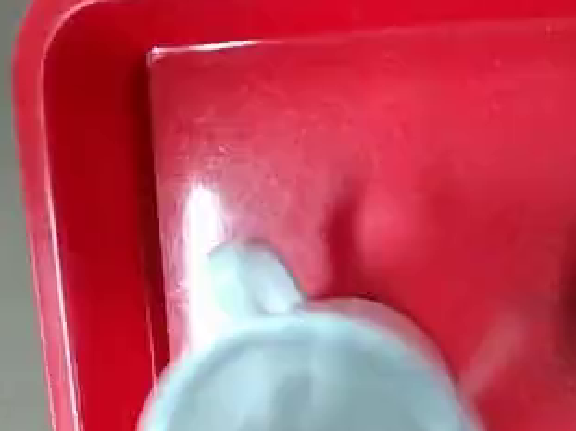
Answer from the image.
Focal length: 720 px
**I'm trying to tell which is farther from the camera, point (136, 178) or point (462, 302).**
Point (136, 178).

**depth from camera for point (269, 372)
Give it in inches.**
About 7.7 in.

**Point (504, 211) — depth? Give it in inches.**
About 7.8 in.

